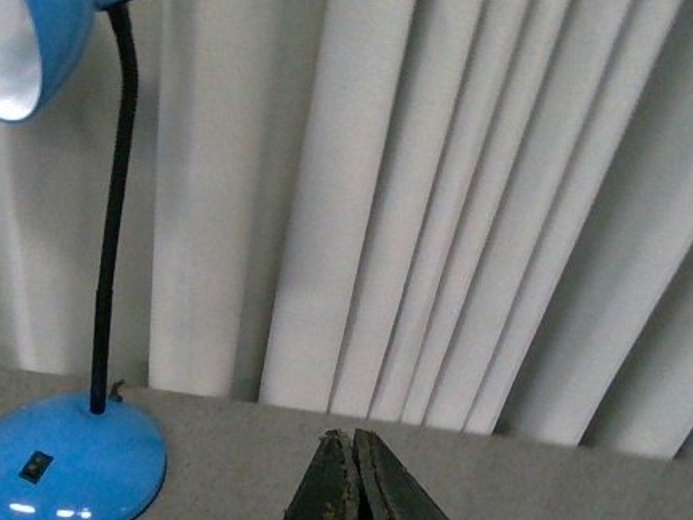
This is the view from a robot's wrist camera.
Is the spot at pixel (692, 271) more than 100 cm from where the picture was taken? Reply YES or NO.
NO

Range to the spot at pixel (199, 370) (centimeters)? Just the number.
53.6

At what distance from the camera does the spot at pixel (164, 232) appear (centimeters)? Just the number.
47.6

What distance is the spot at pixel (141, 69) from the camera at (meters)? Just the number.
0.430

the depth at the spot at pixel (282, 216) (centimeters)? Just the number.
50.7

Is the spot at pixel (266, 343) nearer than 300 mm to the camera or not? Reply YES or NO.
NO

